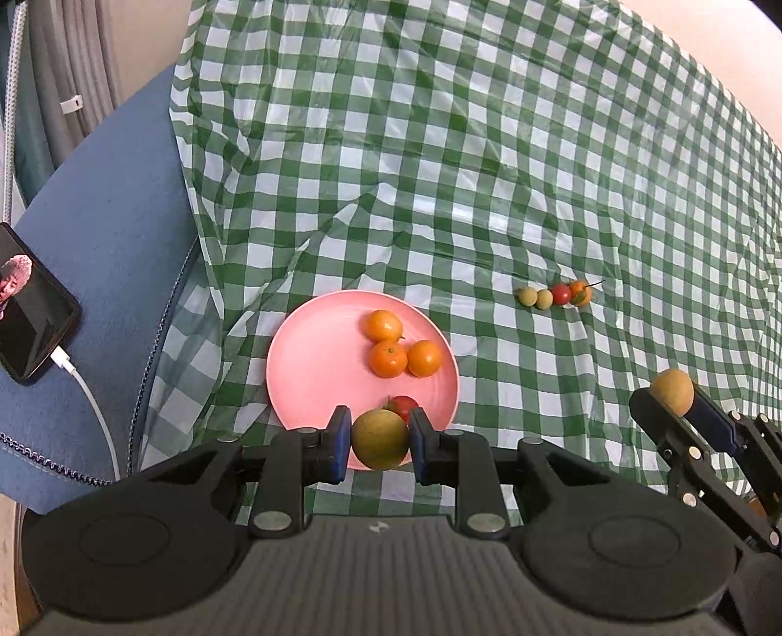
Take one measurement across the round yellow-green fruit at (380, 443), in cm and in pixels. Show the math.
True size ≈ 2.3 cm
Endpoints: (380, 408), (380, 470)
Size in pixels = 470 − 408 = 62 px
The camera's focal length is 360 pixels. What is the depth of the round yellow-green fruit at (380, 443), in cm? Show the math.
Distance from the camera = focal length × true size / size in pixels = 360 × 2.3 / 62 = 13.4 cm
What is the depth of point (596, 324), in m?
0.491
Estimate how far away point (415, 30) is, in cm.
41.7
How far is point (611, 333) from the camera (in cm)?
49.3
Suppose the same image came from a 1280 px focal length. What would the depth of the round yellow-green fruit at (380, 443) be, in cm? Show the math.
Distance from the camera = focal length × true size / size in pixels = 1280 × 2.3 / 62 = 47.5 cm
